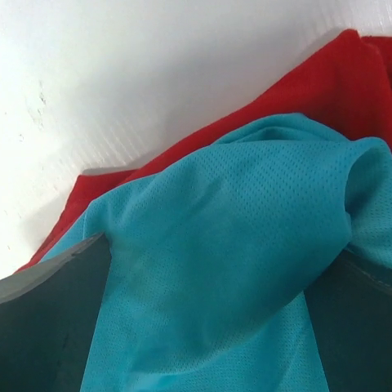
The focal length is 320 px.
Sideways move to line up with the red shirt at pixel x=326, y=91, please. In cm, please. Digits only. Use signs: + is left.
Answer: -4.9
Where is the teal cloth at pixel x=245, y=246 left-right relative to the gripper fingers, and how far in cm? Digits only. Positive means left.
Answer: -1.6
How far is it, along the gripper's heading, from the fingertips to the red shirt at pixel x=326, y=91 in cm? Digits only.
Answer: 3.1
